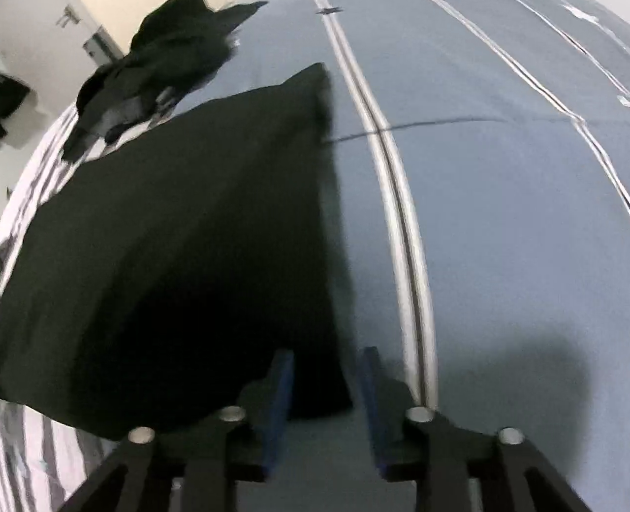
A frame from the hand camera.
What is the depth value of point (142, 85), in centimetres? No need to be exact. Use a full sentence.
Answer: Looking through the camera, point (142, 85) is about 31 centimetres away.
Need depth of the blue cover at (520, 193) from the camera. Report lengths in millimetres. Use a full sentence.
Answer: Seen from the camera, the blue cover at (520, 193) lies at a depth of 159 millimetres.
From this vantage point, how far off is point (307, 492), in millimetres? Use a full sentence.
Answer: From the lens, point (307, 492) is about 123 millimetres away.
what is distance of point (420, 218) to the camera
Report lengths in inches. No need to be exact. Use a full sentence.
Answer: Measured from the camera, point (420, 218) is 7 inches away.
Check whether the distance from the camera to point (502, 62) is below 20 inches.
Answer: yep
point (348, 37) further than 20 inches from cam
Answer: nope
